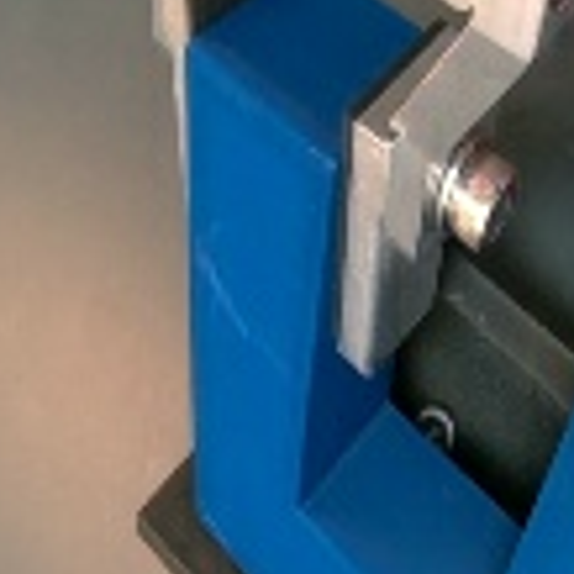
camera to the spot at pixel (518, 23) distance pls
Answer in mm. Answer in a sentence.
The spot at pixel (518, 23) appears at a camera distance of 100 millimetres.

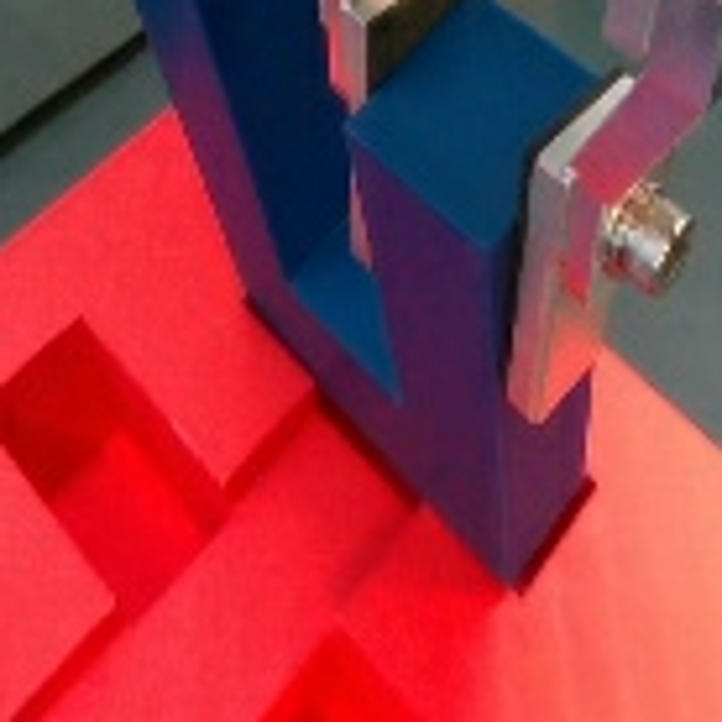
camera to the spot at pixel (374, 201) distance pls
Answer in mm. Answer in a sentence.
The spot at pixel (374, 201) appears at a camera distance of 137 millimetres.

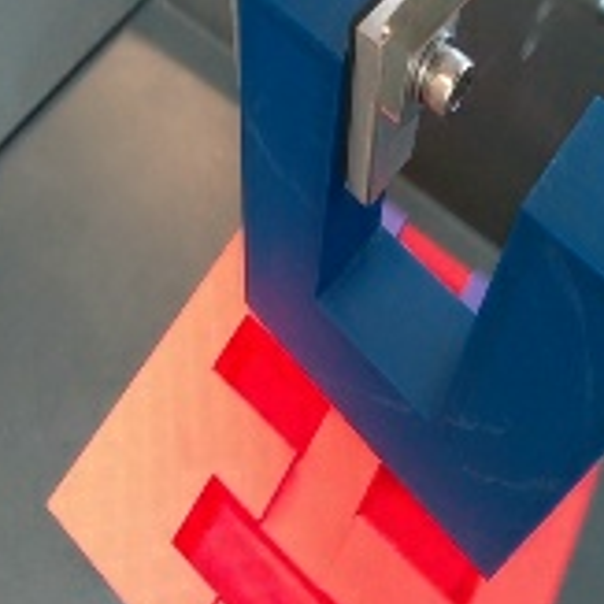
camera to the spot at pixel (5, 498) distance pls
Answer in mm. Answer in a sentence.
The spot at pixel (5, 498) appears at a camera distance of 363 millimetres.

